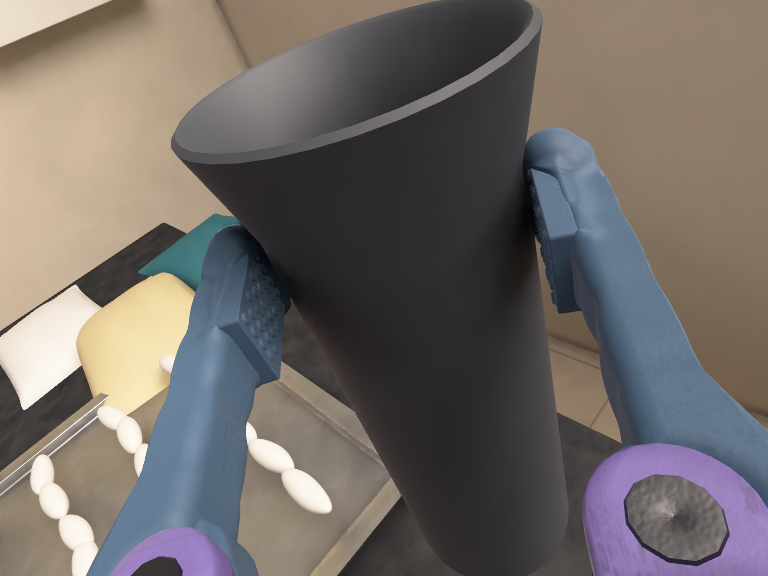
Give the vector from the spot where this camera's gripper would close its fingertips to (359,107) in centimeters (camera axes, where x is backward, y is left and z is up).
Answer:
(-2.4, 1.1, 4.2)

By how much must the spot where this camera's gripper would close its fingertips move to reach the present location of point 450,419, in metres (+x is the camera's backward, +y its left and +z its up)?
(-0.008, -0.017, -0.055)

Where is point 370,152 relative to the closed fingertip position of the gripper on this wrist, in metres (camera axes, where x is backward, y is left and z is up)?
(0.050, 0.005, 0.007)

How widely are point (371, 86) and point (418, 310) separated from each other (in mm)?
81

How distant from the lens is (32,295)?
5.212 ft

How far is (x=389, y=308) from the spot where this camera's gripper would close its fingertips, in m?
0.029

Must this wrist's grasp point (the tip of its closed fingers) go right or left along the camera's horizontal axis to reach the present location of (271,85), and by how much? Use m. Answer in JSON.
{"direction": "left", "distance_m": 0.037}

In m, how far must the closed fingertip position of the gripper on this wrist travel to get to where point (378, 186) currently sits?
0.045

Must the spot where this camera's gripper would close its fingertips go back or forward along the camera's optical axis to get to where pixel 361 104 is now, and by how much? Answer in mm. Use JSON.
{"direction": "forward", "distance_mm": 23}

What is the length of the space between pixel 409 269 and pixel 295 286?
33mm

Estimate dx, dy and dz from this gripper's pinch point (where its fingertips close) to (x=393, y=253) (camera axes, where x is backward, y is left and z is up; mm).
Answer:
(30, 1, -9)

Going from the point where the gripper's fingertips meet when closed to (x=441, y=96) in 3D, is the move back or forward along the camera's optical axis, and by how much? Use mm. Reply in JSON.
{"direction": "back", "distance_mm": 53}

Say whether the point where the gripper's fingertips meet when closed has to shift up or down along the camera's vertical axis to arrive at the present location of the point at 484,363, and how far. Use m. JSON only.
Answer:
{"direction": "down", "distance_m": 0.037}

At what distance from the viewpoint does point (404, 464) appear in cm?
16.9

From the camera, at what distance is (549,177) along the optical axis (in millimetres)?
109

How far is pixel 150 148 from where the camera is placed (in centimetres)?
171.0

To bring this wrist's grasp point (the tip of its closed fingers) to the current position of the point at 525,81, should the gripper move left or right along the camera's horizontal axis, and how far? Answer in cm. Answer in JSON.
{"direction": "right", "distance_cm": 2.5}

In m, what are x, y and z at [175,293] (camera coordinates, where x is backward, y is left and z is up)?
(-1.068, 0.459, -0.012)

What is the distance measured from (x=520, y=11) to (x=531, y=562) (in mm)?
214

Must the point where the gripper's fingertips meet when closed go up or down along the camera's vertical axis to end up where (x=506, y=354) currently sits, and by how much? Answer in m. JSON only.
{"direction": "down", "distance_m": 0.035}
